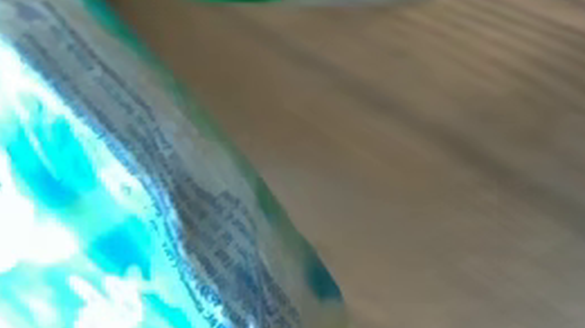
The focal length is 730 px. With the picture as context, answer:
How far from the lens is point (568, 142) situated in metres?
0.23

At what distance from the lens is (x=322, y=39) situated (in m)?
0.32

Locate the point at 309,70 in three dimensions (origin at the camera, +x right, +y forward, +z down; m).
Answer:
(0.007, 0.330, -0.042)

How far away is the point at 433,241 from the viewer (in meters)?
0.28

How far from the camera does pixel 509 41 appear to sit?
245 millimetres

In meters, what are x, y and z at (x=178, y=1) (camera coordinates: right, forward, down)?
(-0.066, 0.417, -0.094)

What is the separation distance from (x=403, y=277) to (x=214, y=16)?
0.18 meters

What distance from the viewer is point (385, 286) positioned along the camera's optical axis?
30.7 cm

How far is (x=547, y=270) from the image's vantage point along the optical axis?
0.24 metres

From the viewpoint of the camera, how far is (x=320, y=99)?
0.33 m

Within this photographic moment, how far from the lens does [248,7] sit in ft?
1.19

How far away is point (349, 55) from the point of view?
12.12 inches

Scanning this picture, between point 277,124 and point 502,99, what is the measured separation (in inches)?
5.16

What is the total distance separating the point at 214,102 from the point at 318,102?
0.290ft

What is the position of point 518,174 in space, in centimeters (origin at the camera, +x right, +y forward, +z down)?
(7.6, 24.8, 0.3)
